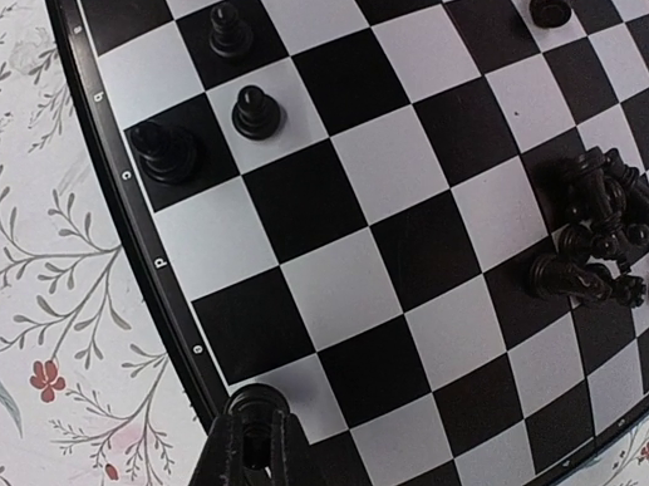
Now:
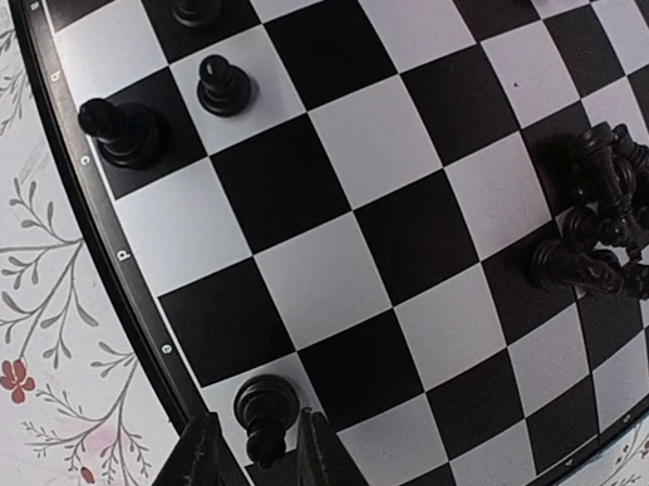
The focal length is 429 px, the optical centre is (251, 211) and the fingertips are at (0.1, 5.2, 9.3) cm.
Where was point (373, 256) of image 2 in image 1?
[386, 267]
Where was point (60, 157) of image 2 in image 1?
[102, 171]
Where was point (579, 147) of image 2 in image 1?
[573, 169]
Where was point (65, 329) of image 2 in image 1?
[98, 332]
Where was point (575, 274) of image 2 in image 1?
[567, 283]
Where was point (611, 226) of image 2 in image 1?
[602, 241]
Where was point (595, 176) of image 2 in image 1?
[588, 196]
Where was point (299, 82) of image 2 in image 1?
[322, 110]
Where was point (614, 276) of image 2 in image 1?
[603, 285]
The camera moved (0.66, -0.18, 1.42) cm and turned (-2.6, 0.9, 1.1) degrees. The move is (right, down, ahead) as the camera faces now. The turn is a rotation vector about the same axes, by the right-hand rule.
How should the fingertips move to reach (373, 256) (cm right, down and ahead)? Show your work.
Match in image 1: (386, 267)
Lens distortion: small
With the camera's turn undone = (386, 267) rotated by (2.6, -0.9, -1.1) degrees = (379, 245)
Parallax in y = 245 - 256 = -11 px
Pixels from centre = 245 - 211 = 34 px
Depth = (focal length * move down - pixels from centre * move ahead) / parallax = (429 * (-0.18) - 34 * 1.42) / (-11) = (-77.22 - 48.28) / (-11) = -125.5 / (-11) = 11.4 cm
Right of the camera = (x - centre x) * depth / focal length = (373 - 251) * 11.4 / 429 = 3.2 cm
Down from the camera = (y - centre y) * depth / focal length = (256 - 211) * 11.4 / 429 = 1.2 cm
Offset = (right, down, depth) - fingertips = (3.2, 1.2, 11.4) - (0.1, 5.2, 9.3) = (3.1, -4.0, 2.1) cm
Between the fingers? no
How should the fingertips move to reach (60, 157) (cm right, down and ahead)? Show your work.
Match in image 1: (102, 171)
Lens distortion: too large to triangulate
Depth by eye: about 12.8 cm
Right of the camera: about -6.1 cm
Down from the camera: about -1.7 cm
Offset = (right, down, depth) - fingertips = (-6.1, -1.7, 12.8) - (0.1, 5.2, 9.3) = (-6.2, -6.9, 3.5) cm
Between the fingers? no
